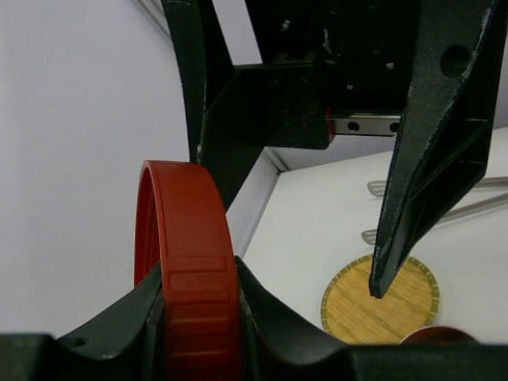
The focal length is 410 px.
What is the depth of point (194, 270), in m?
0.105
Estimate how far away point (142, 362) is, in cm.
7.5
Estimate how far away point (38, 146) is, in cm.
66.8
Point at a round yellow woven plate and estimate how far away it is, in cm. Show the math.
Pixel: (357, 318)
Endpoints: (323, 299), (437, 299)
Size in the image = 437 - 323 = 114 px
True size: about 17.2 cm
Distance = focal length * true size / size in the image = 410 * 17.2 / 114 = 61.9 cm
